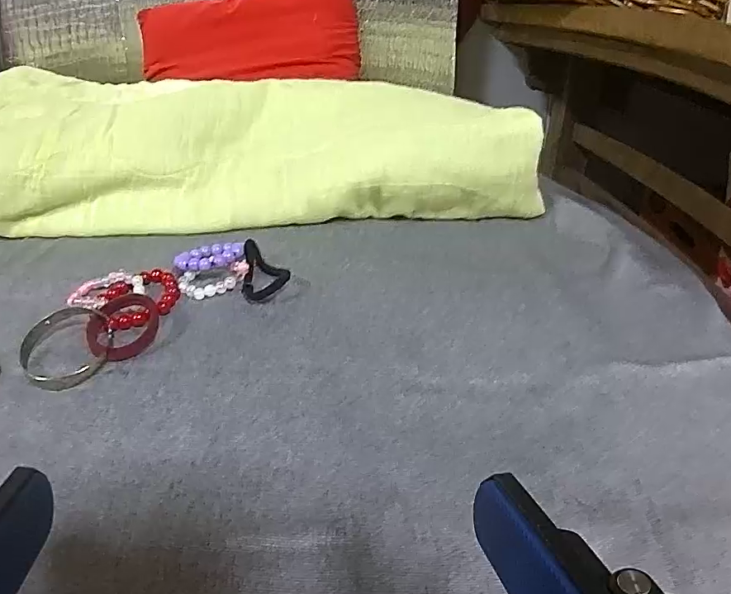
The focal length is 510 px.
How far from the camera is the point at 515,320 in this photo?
1.100 ft

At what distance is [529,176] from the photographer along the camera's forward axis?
1.515ft

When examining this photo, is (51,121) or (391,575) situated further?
(51,121)

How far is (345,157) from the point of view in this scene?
431mm

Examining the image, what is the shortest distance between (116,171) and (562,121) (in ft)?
2.910

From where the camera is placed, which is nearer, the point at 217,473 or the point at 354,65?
the point at 217,473

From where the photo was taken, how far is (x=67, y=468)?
0.192 meters

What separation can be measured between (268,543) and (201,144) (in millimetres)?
370

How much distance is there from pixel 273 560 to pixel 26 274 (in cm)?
31.4

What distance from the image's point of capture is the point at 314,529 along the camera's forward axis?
186 millimetres

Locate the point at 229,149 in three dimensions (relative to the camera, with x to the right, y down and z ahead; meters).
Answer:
(-0.123, -0.138, 0.446)

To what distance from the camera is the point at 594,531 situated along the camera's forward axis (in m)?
0.193

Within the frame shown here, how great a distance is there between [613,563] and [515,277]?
24.3 cm

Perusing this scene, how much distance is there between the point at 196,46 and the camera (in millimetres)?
804

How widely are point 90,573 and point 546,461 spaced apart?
210 mm

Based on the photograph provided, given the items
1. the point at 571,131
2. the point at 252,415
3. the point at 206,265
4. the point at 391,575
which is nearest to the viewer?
the point at 391,575

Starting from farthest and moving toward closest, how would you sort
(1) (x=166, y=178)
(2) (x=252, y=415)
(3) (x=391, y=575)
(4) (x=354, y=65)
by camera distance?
(4) (x=354, y=65), (1) (x=166, y=178), (2) (x=252, y=415), (3) (x=391, y=575)

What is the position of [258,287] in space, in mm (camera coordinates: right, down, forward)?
(-72, -6, 340)

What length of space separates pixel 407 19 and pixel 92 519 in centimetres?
95.4

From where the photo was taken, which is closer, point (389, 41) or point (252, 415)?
point (252, 415)

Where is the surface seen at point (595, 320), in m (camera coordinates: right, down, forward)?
(0.169, 0.015, 0.342)

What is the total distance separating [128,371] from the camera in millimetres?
254

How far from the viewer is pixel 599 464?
0.228 m
